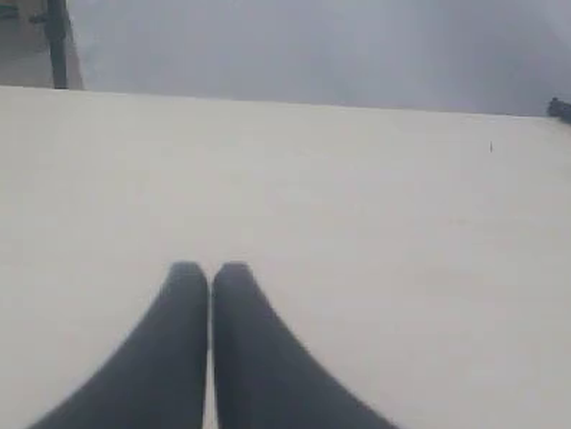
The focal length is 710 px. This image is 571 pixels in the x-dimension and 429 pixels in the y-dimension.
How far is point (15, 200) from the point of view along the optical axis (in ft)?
1.717

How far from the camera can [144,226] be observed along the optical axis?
0.509m

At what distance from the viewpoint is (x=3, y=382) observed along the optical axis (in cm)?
37.4

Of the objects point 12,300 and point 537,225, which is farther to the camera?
point 537,225

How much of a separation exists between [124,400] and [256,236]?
1.427 feet

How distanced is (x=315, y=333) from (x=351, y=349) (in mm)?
23

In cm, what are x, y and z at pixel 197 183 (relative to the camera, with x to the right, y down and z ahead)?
(-7.1, -2.5, 56.9)

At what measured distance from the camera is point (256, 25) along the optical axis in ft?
3.027

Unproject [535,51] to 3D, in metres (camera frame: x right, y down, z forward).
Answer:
(0.305, -0.202, 0.892)

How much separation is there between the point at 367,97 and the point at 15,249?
0.592 m

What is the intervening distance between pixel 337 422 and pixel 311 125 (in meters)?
0.615

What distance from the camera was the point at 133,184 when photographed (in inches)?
22.01

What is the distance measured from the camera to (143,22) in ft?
3.145

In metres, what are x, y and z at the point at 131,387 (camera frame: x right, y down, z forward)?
(-0.017, 0.019, 0.078)

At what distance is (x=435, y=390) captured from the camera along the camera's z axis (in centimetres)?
40.0

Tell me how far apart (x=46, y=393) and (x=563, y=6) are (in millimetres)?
749

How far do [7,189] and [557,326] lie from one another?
394mm

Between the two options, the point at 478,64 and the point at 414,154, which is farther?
the point at 478,64

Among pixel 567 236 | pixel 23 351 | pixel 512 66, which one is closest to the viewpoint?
pixel 23 351

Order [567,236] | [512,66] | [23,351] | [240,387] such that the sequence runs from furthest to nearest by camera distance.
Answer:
[512,66] > [567,236] > [23,351] > [240,387]

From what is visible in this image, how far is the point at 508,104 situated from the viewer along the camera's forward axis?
36.71 inches

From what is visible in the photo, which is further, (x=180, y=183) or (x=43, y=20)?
(x=43, y=20)

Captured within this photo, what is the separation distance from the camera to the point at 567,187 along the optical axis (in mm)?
607
